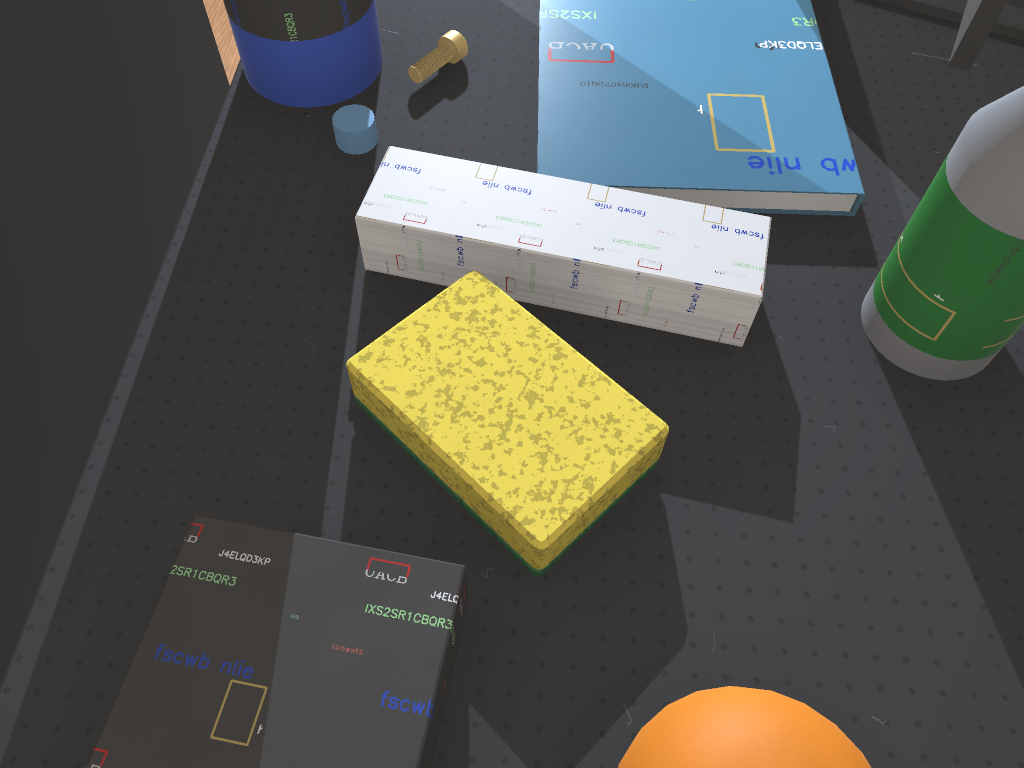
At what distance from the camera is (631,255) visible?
1.149 ft

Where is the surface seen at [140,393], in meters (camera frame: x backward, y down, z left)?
(-0.351, 0.004, 0.155)

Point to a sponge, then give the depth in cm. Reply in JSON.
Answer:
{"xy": [507, 418], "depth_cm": 31.3}

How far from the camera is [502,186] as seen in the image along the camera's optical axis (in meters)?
0.371

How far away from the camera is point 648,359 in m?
0.365

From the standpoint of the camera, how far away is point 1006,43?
0.490 metres

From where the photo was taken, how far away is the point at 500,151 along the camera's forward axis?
434 mm

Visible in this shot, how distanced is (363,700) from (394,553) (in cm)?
4.6

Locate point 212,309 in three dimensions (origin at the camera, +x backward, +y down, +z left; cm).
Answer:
(-37.6, -3.3, 13.3)

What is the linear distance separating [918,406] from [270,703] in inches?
10.90

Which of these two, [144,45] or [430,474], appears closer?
[430,474]

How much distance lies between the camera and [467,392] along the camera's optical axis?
319mm

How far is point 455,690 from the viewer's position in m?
0.289

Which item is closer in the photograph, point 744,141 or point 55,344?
point 744,141

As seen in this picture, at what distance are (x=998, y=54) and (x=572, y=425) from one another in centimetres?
37.0

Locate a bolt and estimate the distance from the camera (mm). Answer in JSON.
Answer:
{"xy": [440, 56], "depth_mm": 458}

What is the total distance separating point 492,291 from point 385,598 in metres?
0.136

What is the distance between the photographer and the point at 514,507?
11.57 inches

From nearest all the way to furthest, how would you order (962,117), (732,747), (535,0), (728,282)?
(732,747)
(728,282)
(962,117)
(535,0)
